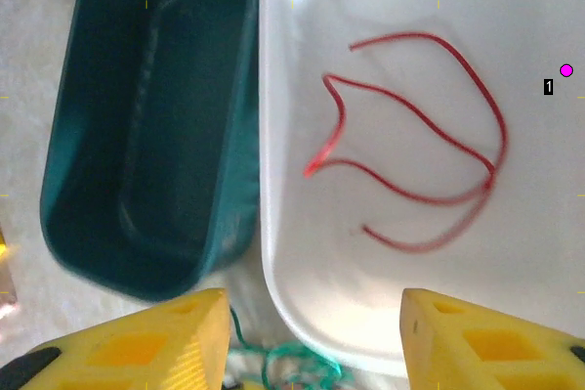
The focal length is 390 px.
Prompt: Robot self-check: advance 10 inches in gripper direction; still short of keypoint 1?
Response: no

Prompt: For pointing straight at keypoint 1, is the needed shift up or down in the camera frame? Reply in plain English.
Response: In this camera frame, the fingers aim at keypoint 1 once they move up.

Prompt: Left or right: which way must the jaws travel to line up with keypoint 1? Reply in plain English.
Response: From the hand's current position, keypoint 1 is to the right.

